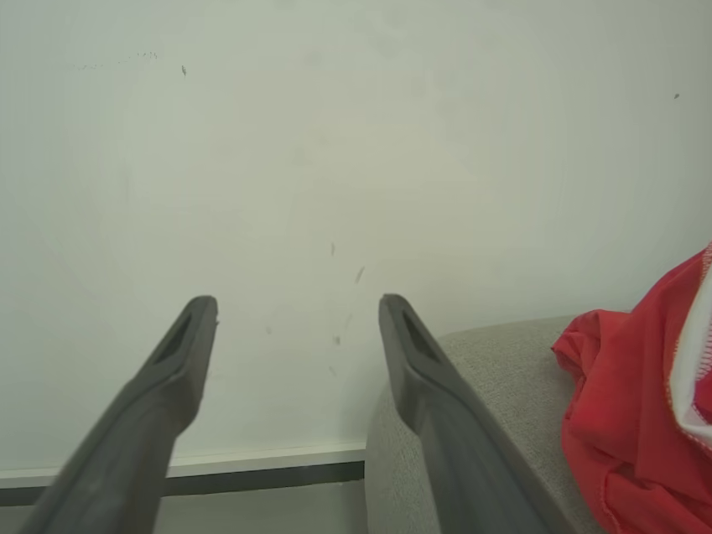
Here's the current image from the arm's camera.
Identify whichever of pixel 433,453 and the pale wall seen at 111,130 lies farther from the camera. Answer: pale wall seen at 111,130
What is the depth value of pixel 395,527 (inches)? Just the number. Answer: 11.8
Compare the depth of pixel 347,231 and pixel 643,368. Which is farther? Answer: pixel 347,231
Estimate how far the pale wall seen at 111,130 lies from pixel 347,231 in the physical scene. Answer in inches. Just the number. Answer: 10.9
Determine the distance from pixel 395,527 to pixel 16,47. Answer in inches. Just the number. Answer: 22.0
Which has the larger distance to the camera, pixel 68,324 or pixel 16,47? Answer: pixel 68,324
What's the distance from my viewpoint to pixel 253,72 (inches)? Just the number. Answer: 16.3
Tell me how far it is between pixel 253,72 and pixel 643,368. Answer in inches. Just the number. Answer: 15.9
